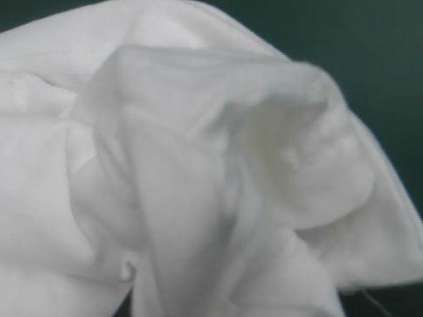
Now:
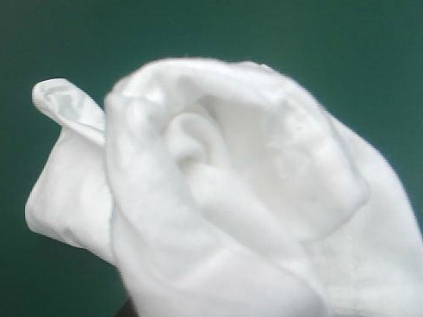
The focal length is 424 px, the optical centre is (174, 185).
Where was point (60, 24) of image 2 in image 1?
out of view
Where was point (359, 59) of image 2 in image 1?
out of view
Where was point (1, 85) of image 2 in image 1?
out of view
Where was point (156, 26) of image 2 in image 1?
out of view
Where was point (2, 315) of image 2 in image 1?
out of view
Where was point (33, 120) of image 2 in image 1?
out of view
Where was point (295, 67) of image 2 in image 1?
out of view
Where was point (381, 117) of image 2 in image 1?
out of view
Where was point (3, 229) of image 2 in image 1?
out of view
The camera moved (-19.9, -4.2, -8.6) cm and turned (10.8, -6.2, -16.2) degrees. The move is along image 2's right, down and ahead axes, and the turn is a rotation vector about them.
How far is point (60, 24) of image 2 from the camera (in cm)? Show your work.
Same point in image 1: out of view, so can't triangulate
Depth: about 53.8 cm
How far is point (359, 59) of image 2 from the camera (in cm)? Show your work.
Same point in image 1: out of view, so can't triangulate
Depth: about 31.1 cm
